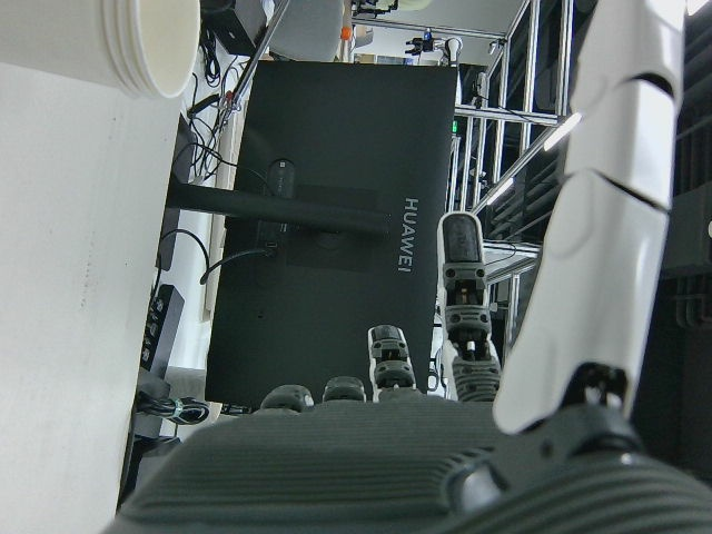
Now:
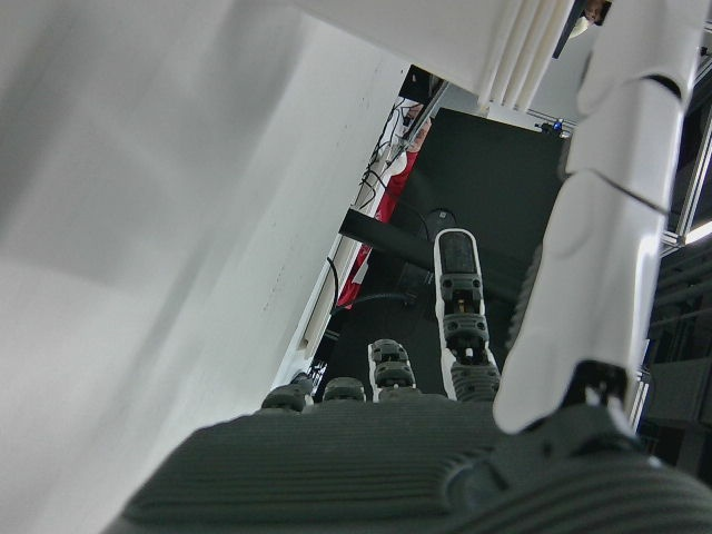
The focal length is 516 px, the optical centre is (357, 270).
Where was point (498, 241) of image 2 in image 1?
[337, 177]
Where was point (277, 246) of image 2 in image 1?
[67, 248]
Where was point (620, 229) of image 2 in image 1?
moved
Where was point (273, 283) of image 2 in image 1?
[82, 280]
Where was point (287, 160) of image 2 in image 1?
[35, 173]
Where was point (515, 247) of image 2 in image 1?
[352, 178]
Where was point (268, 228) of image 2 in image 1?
[42, 236]
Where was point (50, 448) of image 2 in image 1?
out of view
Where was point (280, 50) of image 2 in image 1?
out of view
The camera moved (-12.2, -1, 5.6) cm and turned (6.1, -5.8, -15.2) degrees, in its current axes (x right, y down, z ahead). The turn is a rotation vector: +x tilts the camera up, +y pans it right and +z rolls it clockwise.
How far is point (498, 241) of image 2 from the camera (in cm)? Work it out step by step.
Match in image 1: (337, 177)
Lens distortion: small
With the camera's turn undone = (337, 177) rotated by (-6.1, 5.8, 15.2) degrees = (406, 237)
Parallax in x = 406 − 498 = -92 px
Pixels from centre = 406 − 357 = 49 px
Depth = (focal length × move right − pixels from centre × move ahead) / parallax = (516 × (-12.2) − 49 × 5.6) / (-92) = (-6295.2 − 274.4) / (-92) = -6569.6 / (-92) = 71.4 cm
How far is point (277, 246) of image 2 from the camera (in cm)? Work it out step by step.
Match in image 1: (67, 248)
Lens distortion: small
With the camera's turn undone = (67, 248) rotated by (-6.1, 5.8, 15.2) degrees = (141, 238)
Parallax in x = 141 − 277 = -136 px
Pixels from centre = 141 − 357 = -216 px
Depth = (focal length × move right − pixels from centre × move ahead) / parallax = (516 × (-12.2) − (-216) × 5.6) / (-136) = (-6295.2 − (-1209.6)) / (-136) = -5085.6 / (-136) = 37.4 cm
